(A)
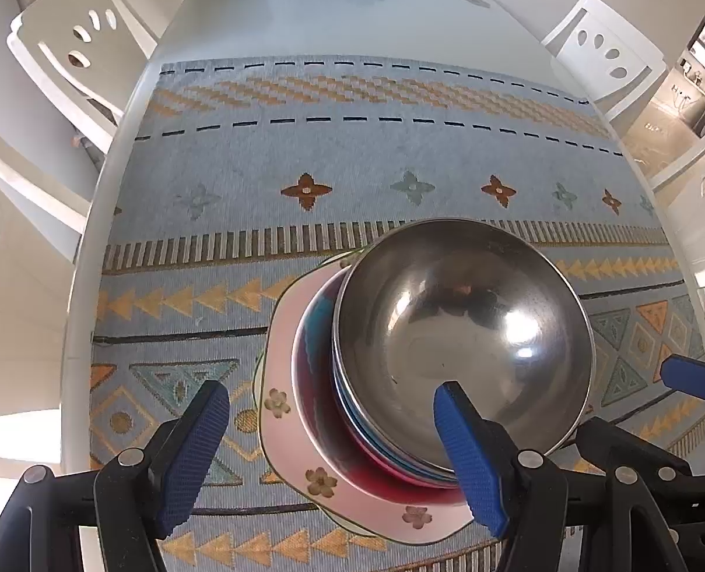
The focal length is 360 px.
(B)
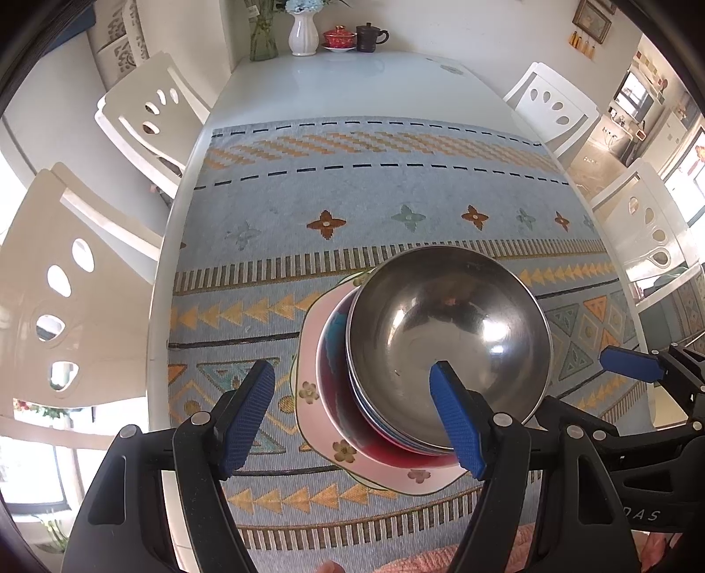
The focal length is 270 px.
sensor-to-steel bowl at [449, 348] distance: 15.5 cm.
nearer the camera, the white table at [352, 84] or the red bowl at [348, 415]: The red bowl.
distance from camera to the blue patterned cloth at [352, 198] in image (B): 32.1 cm.
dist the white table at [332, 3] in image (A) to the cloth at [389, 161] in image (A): 44.7 cm.
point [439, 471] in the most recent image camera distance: 16.1 cm.
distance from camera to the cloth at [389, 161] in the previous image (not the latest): 33.7 cm.
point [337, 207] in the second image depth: 31.4 cm.
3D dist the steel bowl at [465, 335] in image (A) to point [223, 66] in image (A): 43.7 cm.
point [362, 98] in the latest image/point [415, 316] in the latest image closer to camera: Point [415, 316] in the latest image.
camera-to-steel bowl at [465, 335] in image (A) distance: 16.3 cm.
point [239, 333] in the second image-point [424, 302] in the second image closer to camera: Point [424, 302] in the second image.
